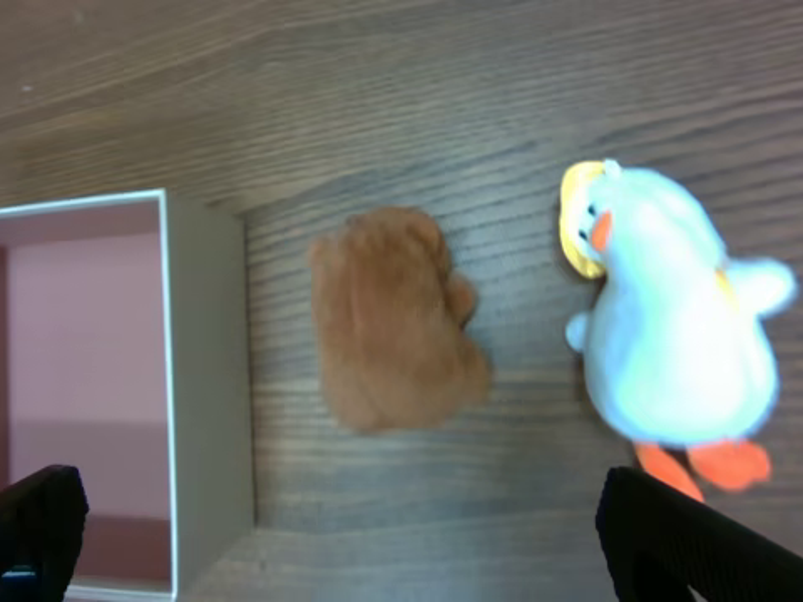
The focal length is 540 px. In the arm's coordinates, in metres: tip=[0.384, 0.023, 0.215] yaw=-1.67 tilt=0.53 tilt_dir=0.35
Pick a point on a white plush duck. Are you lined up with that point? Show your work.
White plush duck: at (670, 341)
Spot straight below the gripper: (420, 392)
Error right in the image ≈ 0.098 m
Error up in the image ≈ 0.023 m
Image right, in the arm's axes = (cos(yaw), sin(yaw)) = (cos(-1.67), sin(-1.67)) = (-0.099, -0.995)
Image up, in the arm's axes = (-sin(yaw), cos(yaw)) = (0.995, -0.099)
Move = error right × image right + error up × image up = 0.098 × (-0.099, -0.995) + 0.023 × (0.995, -0.099) = (0.013, -0.100) m
New position = tip + move = (0.384, 0.023) + (0.013, -0.100) = (0.397, -0.077) m
Length of the move = √(0.013² + (-0.100)²) = 0.101 m
Lined up (within 0.02 m)? 0.101 ≥ 0.02, so no
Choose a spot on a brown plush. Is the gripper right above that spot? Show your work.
Brown plush: at (402, 367)
Spot straight below the gripper: (420, 392)
Error right in the image ≈ -0.008 m
Error up in the image ≈ 0.011 m
Image right, in the arm's axes = (cos(yaw), sin(yaw)) = (cos(-1.67), sin(-1.67)) = (-0.099, -0.995)
Image up, in the arm's axes = (-sin(yaw), cos(yaw)) = (0.995, -0.099)
Move = error right × image right + error up × image up = -0.008 × (-0.099, -0.995) + 0.011 × (0.995, -0.099) = (0.012, 0.007) m
New position = tip + move = (0.384, 0.023) + (0.012, 0.007) = (0.396, 0.030) m
Length of the move = √(0.012² + 0.007²) = 0.014 m
Lined up (within 0.02 m)? 0.014 < 0.02, so yes
